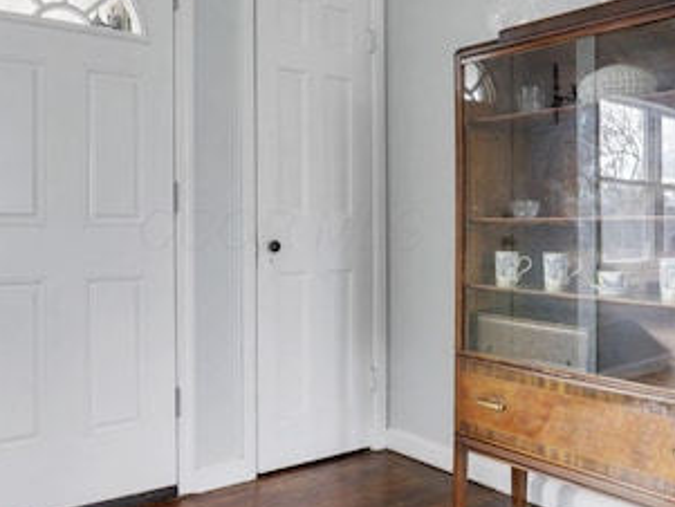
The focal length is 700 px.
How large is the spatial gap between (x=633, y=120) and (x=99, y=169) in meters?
1.68

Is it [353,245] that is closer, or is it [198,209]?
[198,209]

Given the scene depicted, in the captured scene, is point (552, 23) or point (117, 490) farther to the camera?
point (117, 490)

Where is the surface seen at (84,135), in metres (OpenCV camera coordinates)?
(-0.87, -0.40, 2.29)

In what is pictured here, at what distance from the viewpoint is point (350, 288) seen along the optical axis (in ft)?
10.1

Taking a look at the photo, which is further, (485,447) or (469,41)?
(469,41)

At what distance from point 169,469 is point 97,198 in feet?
3.39

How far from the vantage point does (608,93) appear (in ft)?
6.72

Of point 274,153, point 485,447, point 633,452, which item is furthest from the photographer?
point 274,153

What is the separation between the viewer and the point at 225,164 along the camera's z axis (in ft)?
8.66

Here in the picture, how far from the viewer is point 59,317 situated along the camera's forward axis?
2.28 meters

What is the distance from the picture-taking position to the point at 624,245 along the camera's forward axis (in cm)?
207

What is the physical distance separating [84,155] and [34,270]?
1.37ft

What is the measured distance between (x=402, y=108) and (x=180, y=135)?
104 cm

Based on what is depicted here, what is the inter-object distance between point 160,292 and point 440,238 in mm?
1167

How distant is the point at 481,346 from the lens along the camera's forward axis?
2.33 meters

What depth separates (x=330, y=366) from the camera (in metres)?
3.02

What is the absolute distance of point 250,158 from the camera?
106 inches

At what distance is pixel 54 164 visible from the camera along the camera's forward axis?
2239 millimetres

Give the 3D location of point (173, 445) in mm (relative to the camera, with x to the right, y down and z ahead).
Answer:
(-614, 709, 2570)

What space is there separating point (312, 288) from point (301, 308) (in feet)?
0.32

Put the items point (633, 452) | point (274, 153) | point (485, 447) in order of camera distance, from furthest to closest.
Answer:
point (274, 153), point (485, 447), point (633, 452)

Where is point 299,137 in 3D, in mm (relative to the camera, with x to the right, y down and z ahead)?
(-165, -480, 2863)
